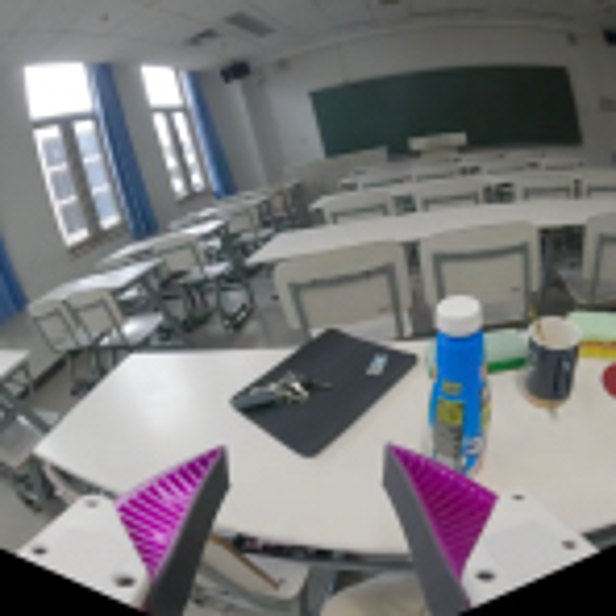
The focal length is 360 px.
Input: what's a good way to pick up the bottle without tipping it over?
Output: grip it gently around the middle, keeping it upright
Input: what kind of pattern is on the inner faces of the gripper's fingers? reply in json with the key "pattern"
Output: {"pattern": "ridged stripes"}
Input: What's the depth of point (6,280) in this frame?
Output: 6.7 ft.
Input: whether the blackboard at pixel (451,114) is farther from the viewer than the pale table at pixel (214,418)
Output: Yes.
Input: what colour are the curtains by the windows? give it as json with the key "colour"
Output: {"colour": "blue"}
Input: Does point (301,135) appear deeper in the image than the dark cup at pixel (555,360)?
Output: Yes.
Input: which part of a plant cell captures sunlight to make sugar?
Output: the chloroplast
